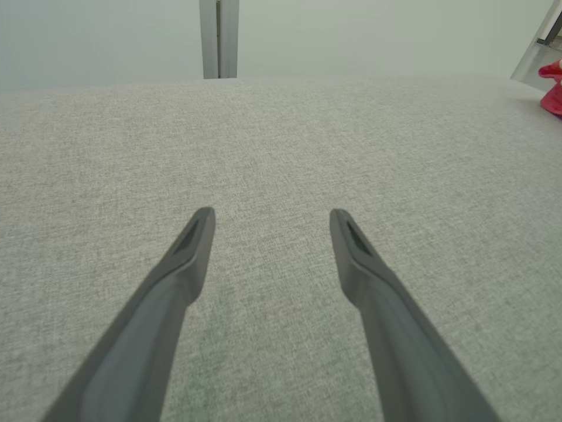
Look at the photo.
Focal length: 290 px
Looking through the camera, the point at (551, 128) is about 333 mm away.
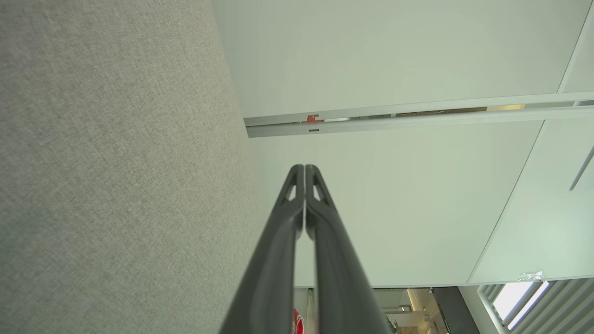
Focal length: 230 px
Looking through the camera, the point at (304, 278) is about 1158 mm away.
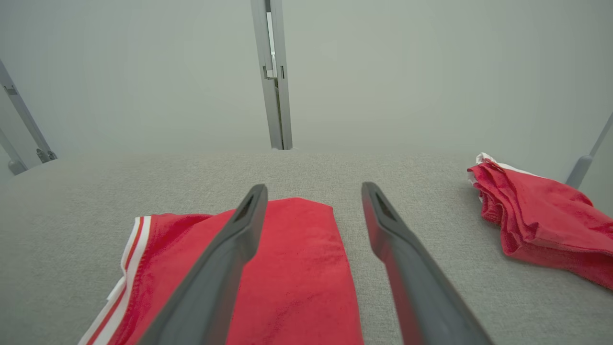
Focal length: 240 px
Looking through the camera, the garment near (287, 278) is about 192 mm away.
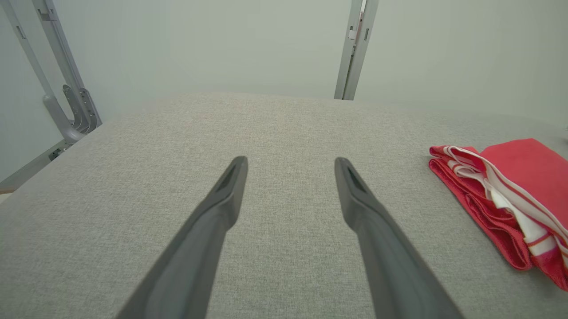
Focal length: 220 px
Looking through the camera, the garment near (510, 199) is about 217 mm away.
